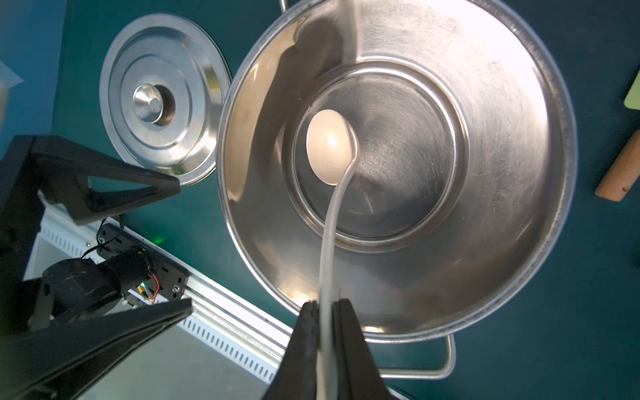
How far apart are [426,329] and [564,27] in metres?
0.36

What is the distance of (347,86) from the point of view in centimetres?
31.8

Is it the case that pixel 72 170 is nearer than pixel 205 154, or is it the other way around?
pixel 72 170

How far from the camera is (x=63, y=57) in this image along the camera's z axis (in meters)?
0.41

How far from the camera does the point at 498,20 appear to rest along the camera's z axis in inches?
5.54

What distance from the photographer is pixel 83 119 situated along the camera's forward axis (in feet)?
1.38

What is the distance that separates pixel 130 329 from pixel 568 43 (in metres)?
0.48

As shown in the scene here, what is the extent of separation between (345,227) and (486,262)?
0.19 m

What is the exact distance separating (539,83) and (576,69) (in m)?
0.22

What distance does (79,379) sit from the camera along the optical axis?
0.12m

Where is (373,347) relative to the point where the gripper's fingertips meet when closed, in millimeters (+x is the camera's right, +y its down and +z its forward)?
(91, 198, 285)

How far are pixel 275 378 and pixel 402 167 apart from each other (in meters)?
0.30

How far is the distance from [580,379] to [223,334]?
57.5 centimetres

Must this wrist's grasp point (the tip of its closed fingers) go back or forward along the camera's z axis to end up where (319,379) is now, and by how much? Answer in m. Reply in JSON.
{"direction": "back", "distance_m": 0.025}

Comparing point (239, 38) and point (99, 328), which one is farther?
point (239, 38)

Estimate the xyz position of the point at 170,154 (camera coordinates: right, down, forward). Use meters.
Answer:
(-0.255, -0.057, 0.381)

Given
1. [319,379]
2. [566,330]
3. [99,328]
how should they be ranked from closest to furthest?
1. [319,379]
2. [99,328]
3. [566,330]

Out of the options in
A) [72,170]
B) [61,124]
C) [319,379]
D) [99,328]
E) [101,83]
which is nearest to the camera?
[319,379]

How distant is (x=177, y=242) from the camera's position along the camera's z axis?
42.3 cm

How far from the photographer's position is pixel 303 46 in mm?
203

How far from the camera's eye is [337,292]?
298 millimetres

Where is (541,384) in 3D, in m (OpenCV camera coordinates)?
(0.335, 0.275, 0.339)

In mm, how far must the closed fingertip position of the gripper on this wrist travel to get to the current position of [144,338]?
111

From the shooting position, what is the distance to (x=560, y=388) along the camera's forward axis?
33.5 centimetres

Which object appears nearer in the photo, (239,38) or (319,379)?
(319,379)

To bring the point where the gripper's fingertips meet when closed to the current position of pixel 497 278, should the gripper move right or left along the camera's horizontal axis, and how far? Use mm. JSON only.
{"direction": "right", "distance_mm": 143}

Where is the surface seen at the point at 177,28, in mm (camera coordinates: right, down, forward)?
(-220, -233, 345)
